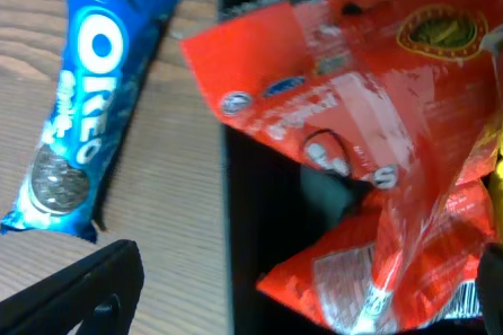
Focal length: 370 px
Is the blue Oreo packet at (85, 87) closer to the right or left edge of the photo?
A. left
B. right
A
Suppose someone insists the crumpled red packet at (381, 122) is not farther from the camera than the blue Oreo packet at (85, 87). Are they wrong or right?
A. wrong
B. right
B
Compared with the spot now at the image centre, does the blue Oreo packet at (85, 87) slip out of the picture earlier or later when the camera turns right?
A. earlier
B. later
A
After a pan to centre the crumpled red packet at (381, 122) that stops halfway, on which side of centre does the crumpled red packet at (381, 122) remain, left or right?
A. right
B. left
A
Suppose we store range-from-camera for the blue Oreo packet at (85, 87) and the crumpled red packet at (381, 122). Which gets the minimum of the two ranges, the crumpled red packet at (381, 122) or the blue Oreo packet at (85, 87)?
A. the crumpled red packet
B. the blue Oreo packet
A
